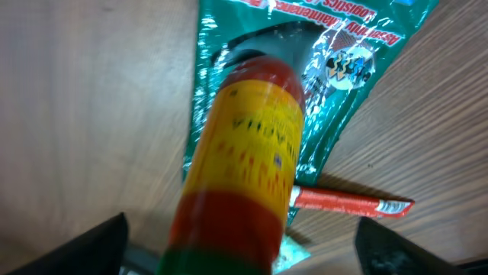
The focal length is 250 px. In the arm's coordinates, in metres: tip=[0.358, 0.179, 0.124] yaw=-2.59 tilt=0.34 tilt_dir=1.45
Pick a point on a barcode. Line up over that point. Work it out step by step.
Barcode: pixel (390, 206)
Where the gripper would land: (279, 76)
Gap right in the picture ≈ 0.126 m
Gap up in the picture ≈ -0.126 m
Picture right, in the arm's axes = (cos(yaw), sin(yaw)) = (cos(-2.59), sin(-2.59)) = (-0.852, -0.524)
Picture up, in the arm's axes = (-sin(yaw), cos(yaw)) = (0.524, -0.852)
Move = gap right * picture right + gap up * picture up = 0.126 * (-0.852, -0.524) + (-0.126) * (0.524, -0.852) = (-0.173, 0.041) m
New position = tip + move = (0.358, 0.179) + (-0.173, 0.041) = (0.185, 0.220) m
Length of the move = sqrt((-0.173)^2 + 0.041^2) = 0.178 m
Lined up to begin with (within 0.02 m)? 0.178 >= 0.02, so no
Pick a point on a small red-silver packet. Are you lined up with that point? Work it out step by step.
Small red-silver packet: pixel (325, 199)
Where the gripper would land: (279, 76)
Gap right in the picture ≈ 0.060 m
Gap up in the picture ≈ -0.118 m
Picture right, in the arm's axes = (cos(yaw), sin(yaw)) = (cos(-2.59), sin(-2.59)) = (-0.852, -0.524)
Picture up, in the arm's axes = (-sin(yaw), cos(yaw)) = (0.524, -0.852)
Move = gap right * picture right + gap up * picture up = 0.060 * (-0.852, -0.524) + (-0.118) * (0.524, -0.852) = (-0.113, 0.069) m
New position = tip + move = (0.358, 0.179) + (-0.113, 0.069) = (0.245, 0.248) m
Length of the move = sqrt((-0.113)^2 + 0.069^2) = 0.132 m
Lined up (within 0.02 m)? 0.132 >= 0.02, so no
